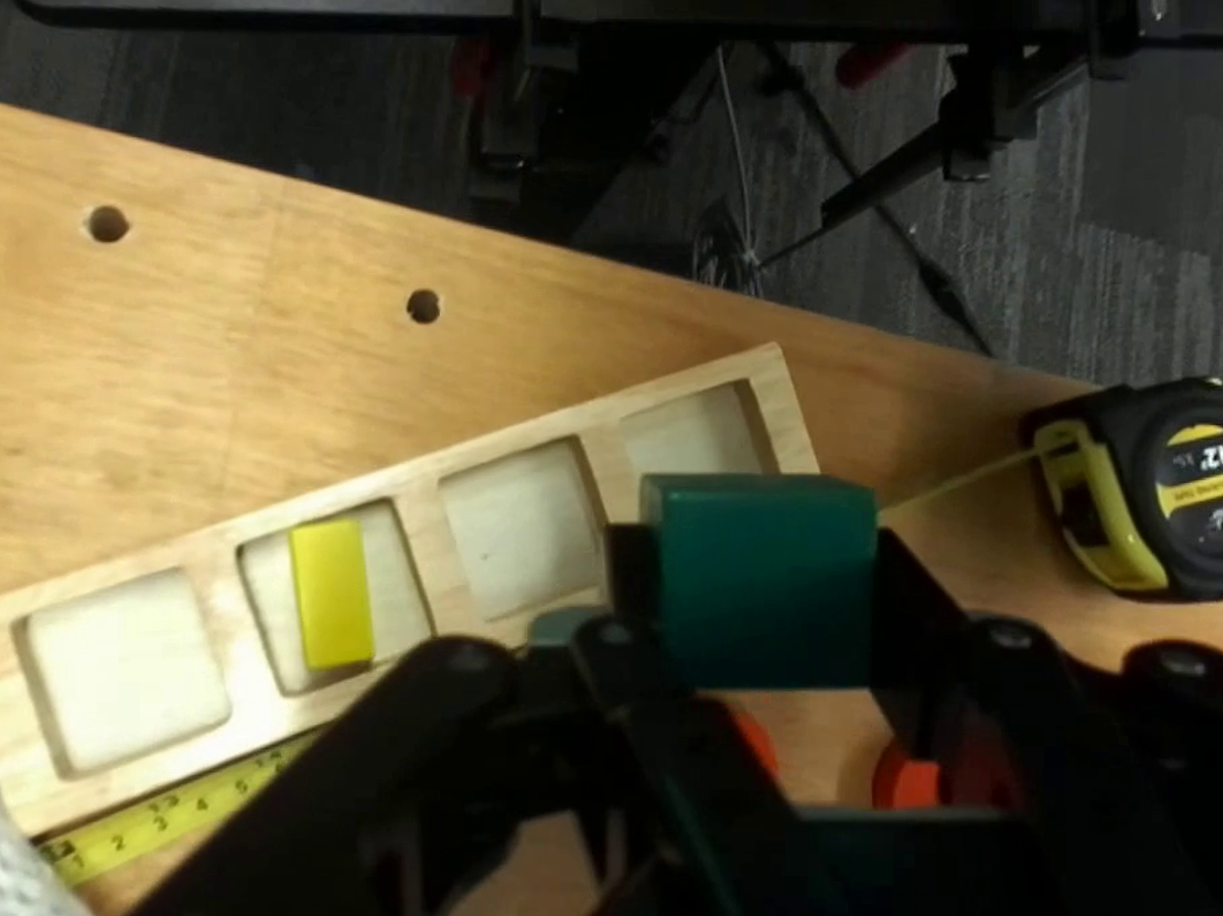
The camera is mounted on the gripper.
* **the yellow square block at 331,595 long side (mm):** 33
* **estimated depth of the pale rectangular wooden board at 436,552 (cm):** 24.5
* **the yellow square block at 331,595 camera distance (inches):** 8.7
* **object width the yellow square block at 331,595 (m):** 0.016
